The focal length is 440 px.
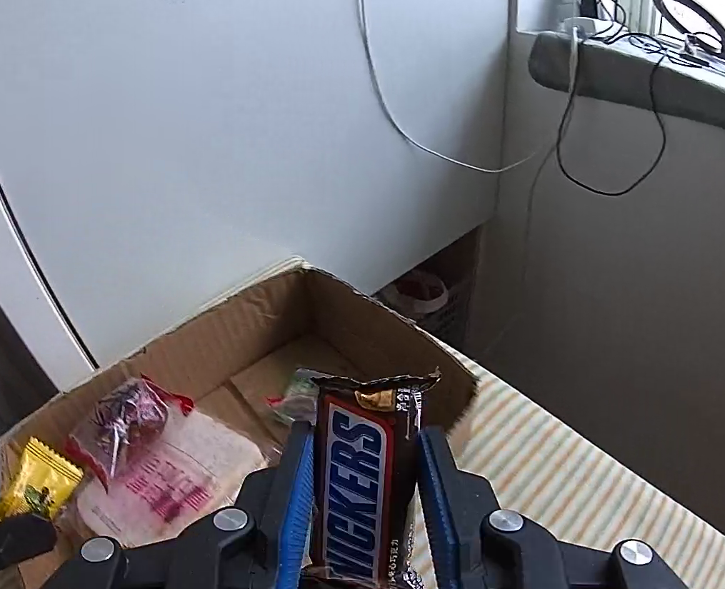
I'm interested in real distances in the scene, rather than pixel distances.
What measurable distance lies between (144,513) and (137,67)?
29.3 cm

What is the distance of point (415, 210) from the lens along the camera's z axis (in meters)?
0.565

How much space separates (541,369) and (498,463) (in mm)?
576

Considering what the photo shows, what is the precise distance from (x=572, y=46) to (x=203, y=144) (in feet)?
1.523

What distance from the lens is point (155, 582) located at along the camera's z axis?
2.38 inches

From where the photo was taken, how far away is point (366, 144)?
1.488 ft

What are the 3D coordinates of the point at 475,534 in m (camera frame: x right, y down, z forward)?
(0.022, 0.045, 0.073)

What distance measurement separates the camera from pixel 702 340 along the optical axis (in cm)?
48.0

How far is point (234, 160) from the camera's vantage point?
35.7cm

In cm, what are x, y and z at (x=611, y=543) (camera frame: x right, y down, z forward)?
(14.6, 14.2, 19.6)

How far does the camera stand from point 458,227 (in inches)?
25.91

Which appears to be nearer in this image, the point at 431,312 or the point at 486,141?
the point at 486,141

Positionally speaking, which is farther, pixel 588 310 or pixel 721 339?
pixel 588 310

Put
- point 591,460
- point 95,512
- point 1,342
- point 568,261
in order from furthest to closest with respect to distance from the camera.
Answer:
point 568,261
point 1,342
point 591,460
point 95,512

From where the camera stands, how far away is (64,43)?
8.27 inches

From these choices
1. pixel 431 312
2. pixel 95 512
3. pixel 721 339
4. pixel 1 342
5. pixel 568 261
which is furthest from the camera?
pixel 431 312

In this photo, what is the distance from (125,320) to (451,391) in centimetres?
28.0

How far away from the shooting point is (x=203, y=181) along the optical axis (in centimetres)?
34.5

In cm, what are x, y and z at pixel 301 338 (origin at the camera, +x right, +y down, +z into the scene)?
(-4.7, 3.4, 33.7)

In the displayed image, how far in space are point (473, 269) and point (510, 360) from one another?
0.645ft

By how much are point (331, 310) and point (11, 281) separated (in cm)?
24.6

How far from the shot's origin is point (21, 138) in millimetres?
219

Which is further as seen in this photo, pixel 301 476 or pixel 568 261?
pixel 568 261
